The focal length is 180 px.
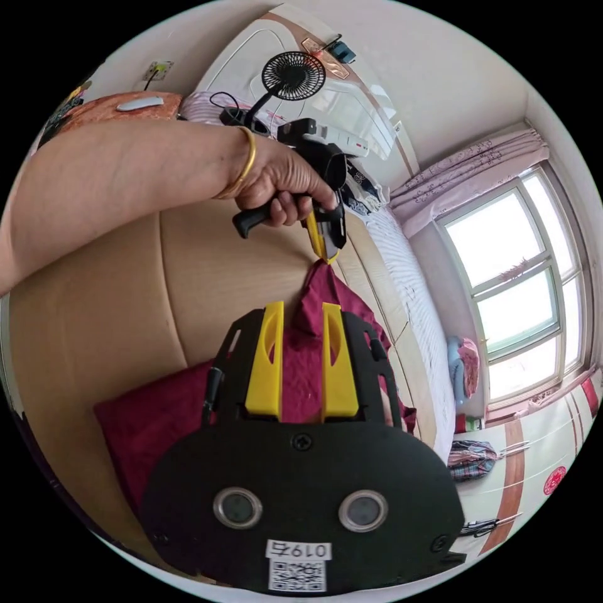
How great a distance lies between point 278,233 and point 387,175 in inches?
82.73

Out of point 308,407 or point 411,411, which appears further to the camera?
point 411,411

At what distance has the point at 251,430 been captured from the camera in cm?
4.7

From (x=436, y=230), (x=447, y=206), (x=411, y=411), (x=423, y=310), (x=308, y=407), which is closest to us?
(x=308, y=407)

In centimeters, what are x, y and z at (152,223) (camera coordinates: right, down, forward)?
(-22.6, -12.4, 19.1)

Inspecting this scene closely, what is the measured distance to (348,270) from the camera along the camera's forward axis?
21.22 inches

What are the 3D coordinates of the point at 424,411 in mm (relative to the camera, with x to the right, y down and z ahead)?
(605, 523, 659)

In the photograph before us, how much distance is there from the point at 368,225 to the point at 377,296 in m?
0.62

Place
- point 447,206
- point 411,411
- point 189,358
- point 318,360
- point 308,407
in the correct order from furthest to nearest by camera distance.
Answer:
point 447,206 > point 411,411 > point 318,360 > point 308,407 > point 189,358

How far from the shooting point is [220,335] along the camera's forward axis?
22.3 cm

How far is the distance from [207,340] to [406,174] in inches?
103.74

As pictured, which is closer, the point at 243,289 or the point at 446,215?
the point at 243,289

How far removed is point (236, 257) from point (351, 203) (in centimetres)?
83.6

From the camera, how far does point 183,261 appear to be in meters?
0.22

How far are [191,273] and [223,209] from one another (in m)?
0.16

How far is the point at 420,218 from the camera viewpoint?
1845 millimetres

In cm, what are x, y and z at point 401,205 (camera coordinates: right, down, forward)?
(133.7, -135.6, 195.4)

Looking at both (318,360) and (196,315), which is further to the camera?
(318,360)

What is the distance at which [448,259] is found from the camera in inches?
75.44

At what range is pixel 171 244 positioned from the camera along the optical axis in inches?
8.18

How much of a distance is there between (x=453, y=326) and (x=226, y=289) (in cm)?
296.2

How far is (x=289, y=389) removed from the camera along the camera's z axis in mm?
258

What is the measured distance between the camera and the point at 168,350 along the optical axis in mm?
170
